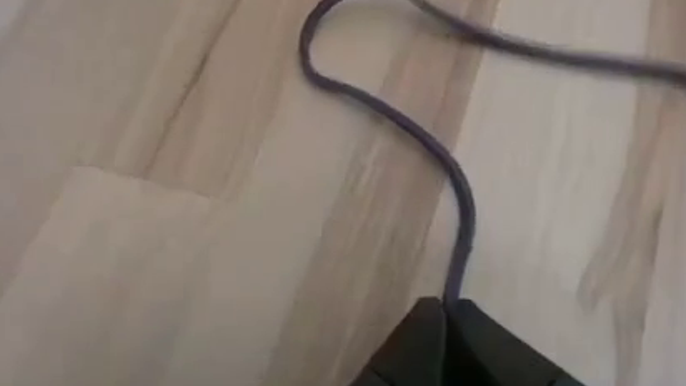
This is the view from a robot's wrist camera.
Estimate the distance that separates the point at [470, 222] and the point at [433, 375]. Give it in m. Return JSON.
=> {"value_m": 0.051}
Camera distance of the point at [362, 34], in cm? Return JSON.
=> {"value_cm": 14.4}
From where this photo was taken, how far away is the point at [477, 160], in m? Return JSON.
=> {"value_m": 0.122}
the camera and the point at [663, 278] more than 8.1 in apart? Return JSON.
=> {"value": false}
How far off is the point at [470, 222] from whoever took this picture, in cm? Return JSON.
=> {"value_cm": 11.6}
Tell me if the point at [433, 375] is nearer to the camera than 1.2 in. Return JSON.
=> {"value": false}
